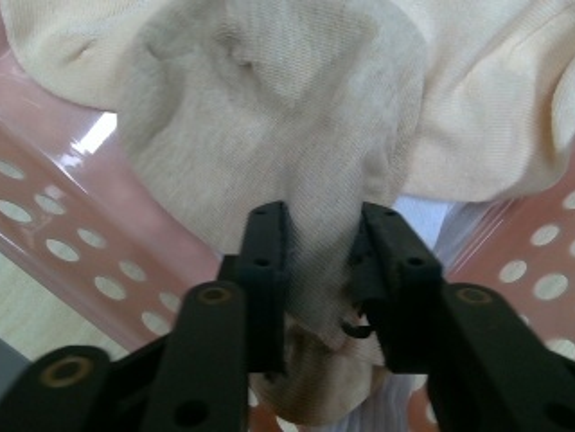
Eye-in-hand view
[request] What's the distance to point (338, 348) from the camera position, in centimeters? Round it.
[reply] roughly 8 cm
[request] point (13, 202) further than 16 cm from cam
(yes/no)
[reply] no
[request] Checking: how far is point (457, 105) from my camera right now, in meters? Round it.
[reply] roughly 0.11 m
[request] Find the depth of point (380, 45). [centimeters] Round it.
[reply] roughly 10 cm
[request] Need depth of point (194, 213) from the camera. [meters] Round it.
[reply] roughly 0.12 m
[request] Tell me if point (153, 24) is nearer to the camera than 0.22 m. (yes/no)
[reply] yes
